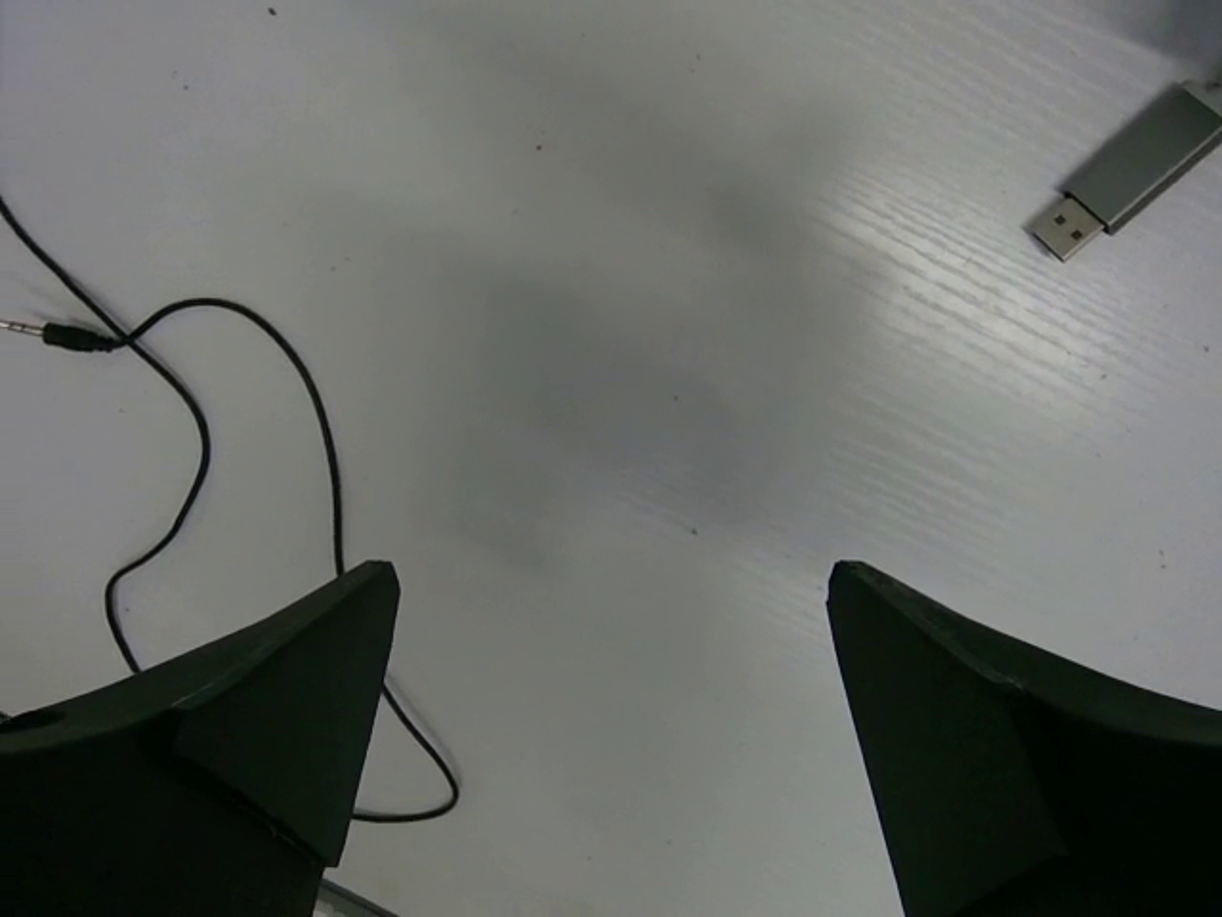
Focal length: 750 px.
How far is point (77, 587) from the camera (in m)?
0.31
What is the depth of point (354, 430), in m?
0.26
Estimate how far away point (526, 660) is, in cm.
27.9
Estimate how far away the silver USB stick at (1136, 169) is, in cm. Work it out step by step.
True size ≈ 2.0 cm
Endpoints: (1108, 137), (1160, 196)
Size in pixels = √((1160 - 1108)² + (196 - 137)²) = 79 px
Distance from the camera = focal length × true size / size in pixels = 750 × 2.0 / 79 = 19.0 cm
